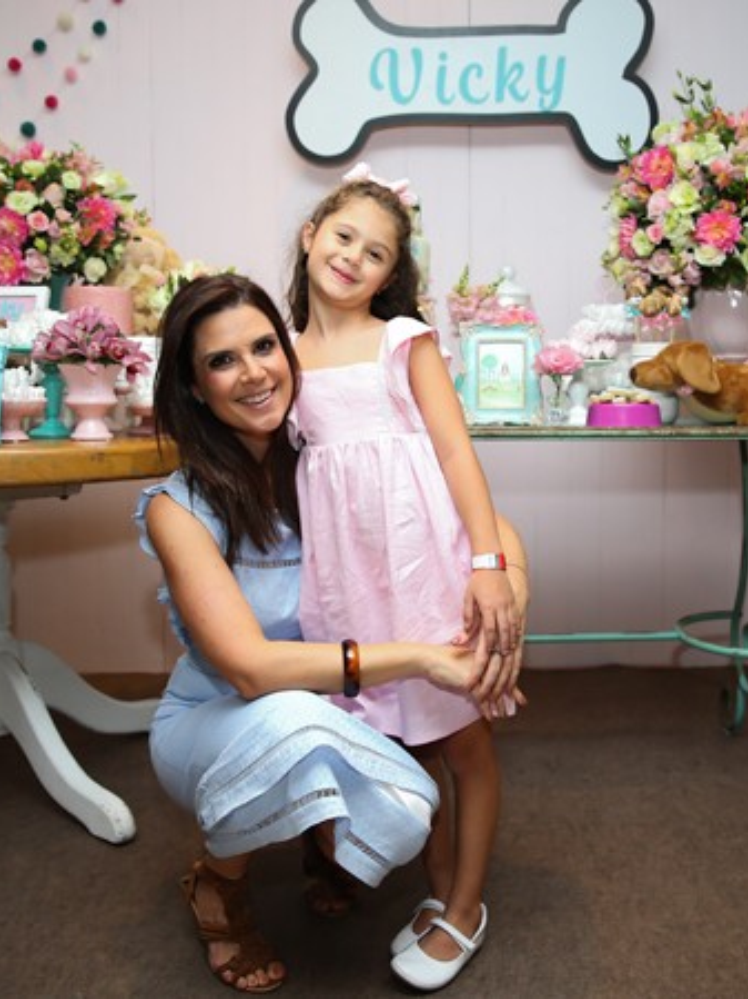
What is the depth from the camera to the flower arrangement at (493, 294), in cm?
249.6
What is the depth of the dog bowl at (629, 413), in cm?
230.3
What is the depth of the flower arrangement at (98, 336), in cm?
202.1
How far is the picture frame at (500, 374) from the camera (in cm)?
235.4
